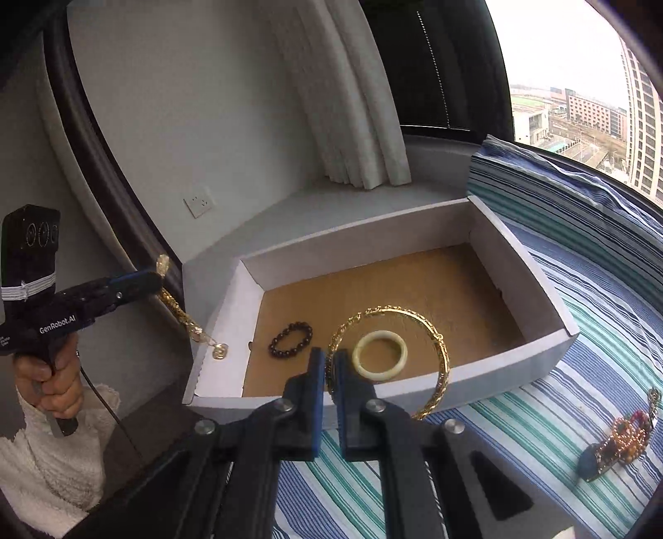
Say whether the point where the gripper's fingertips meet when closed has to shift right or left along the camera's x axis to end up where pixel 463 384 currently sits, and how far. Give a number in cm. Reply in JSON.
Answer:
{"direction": "right", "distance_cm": 13.2}

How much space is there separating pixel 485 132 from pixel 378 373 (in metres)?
0.69

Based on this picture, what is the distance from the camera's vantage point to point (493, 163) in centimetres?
45.2

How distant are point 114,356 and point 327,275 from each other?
4.228ft

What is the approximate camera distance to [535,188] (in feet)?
1.25

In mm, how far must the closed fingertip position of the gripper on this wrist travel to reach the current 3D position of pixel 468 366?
159

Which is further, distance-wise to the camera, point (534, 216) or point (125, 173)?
point (125, 173)

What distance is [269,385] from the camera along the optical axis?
14.77 inches

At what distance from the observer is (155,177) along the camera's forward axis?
0.65m

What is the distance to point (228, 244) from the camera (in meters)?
0.82

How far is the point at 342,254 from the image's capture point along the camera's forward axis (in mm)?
488

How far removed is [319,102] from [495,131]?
53.1cm

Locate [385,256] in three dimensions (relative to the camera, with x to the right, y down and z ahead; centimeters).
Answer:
(11.2, -5.8, 48.9)

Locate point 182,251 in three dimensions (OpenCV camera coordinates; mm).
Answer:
(-544, -128, 833)

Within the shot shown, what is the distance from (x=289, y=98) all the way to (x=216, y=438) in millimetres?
1008

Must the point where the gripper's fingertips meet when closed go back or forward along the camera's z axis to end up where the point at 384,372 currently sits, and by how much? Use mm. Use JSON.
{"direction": "forward", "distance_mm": 196}

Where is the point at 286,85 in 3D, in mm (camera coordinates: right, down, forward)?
(-150, -732, 709)

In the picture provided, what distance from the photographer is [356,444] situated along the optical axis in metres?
0.07

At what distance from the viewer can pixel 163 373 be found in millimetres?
1193

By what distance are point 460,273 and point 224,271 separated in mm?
608

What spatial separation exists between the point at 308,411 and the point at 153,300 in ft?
2.61

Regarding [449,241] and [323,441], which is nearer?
[323,441]

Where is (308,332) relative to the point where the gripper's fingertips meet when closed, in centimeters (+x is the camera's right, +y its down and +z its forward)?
(-3.3, 4.1, 29.2)

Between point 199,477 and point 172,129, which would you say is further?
point 172,129

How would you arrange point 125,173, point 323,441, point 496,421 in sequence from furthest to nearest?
1. point 125,173
2. point 323,441
3. point 496,421

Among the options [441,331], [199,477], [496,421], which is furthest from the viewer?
[441,331]

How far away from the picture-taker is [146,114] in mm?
522
